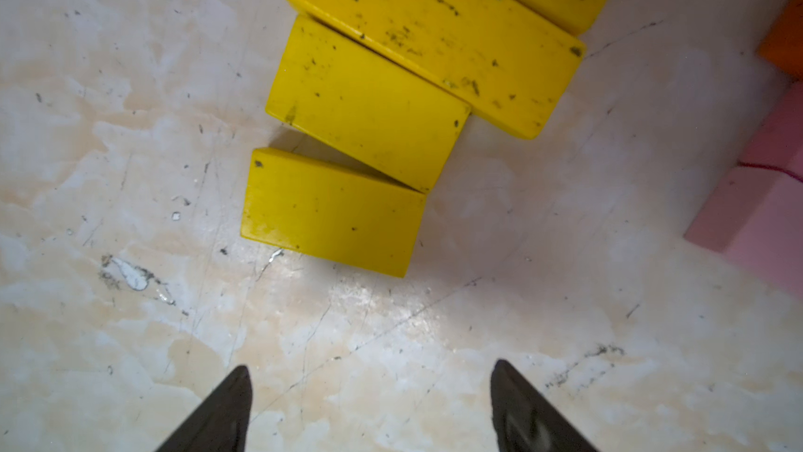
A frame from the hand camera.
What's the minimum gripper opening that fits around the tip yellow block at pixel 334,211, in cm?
Roughly 3 cm.
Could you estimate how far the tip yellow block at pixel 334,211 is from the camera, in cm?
Roughly 11 cm.
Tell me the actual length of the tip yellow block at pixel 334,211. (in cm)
Roughly 6 cm.
